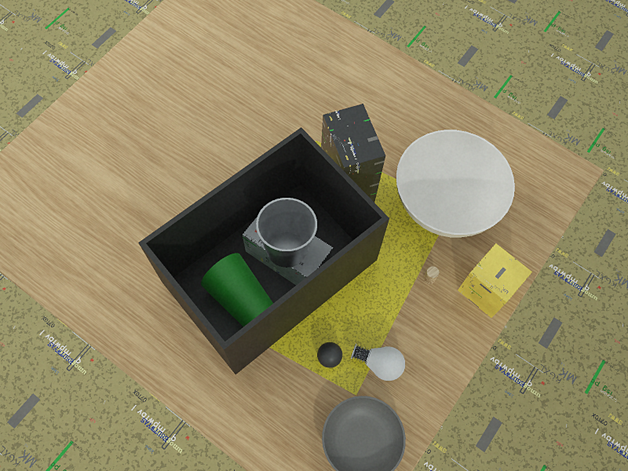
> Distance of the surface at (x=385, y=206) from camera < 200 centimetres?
Yes.
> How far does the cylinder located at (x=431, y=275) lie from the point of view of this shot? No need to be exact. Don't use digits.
One hundred six centimetres.
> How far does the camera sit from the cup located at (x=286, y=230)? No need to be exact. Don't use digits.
One hundred three centimetres.
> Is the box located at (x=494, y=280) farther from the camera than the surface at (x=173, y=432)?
No.
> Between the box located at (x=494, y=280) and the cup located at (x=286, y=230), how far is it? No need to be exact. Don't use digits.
Thirty-three centimetres.
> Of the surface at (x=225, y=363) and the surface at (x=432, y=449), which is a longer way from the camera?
The surface at (x=432, y=449).
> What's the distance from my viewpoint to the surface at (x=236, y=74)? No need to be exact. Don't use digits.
One hundred twenty-five centimetres.
